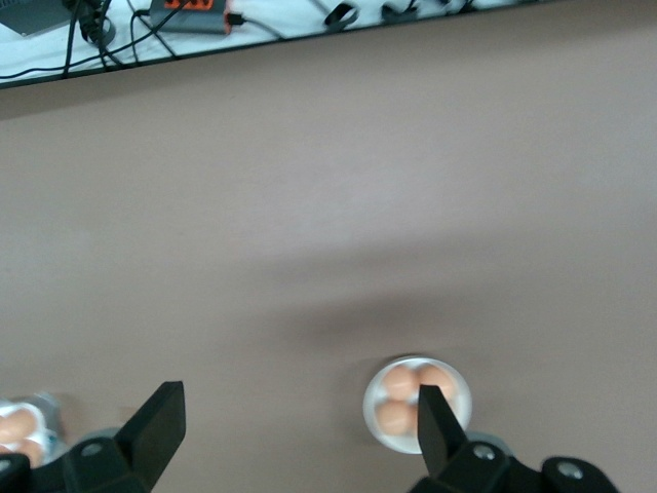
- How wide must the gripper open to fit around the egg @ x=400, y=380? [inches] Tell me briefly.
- 1.6 inches, roughly.
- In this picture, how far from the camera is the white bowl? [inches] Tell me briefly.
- It's about 19.2 inches away.
